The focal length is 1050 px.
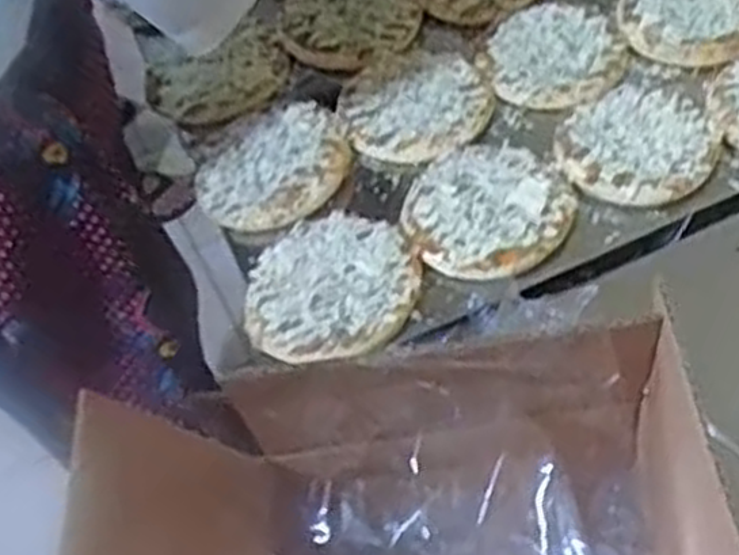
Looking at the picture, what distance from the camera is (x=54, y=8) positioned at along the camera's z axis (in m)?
0.836

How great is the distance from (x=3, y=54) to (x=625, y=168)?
50.3cm

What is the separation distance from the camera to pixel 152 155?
205.5 centimetres

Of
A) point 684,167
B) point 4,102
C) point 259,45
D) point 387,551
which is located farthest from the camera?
point 259,45

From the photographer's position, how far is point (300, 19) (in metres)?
1.131

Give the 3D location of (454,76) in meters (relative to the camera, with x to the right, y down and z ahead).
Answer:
(0.088, -0.200, 1.059)

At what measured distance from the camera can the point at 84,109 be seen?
0.909 meters

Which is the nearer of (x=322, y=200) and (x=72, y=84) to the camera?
(x=72, y=84)

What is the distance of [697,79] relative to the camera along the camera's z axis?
1039mm

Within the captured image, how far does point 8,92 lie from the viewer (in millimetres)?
835

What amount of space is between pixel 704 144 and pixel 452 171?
0.764 ft

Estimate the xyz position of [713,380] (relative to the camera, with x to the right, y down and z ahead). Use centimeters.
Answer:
(28.7, 8.6, 84.1)

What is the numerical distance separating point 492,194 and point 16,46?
15.23 inches

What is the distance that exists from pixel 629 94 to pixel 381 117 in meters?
0.239

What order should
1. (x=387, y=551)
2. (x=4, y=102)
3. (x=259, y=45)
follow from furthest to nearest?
(x=259, y=45) → (x=4, y=102) → (x=387, y=551)

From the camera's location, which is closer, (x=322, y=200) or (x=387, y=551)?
(x=387, y=551)

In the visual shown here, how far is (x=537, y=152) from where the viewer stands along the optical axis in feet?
3.150

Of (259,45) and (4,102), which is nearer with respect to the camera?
(4,102)

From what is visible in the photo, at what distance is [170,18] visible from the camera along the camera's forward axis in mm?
813

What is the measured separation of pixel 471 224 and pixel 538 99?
18.7cm

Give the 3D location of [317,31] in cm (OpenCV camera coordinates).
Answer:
(-4.9, -25.4, 112.1)

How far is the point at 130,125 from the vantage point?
2.056m

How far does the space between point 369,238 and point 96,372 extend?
295mm
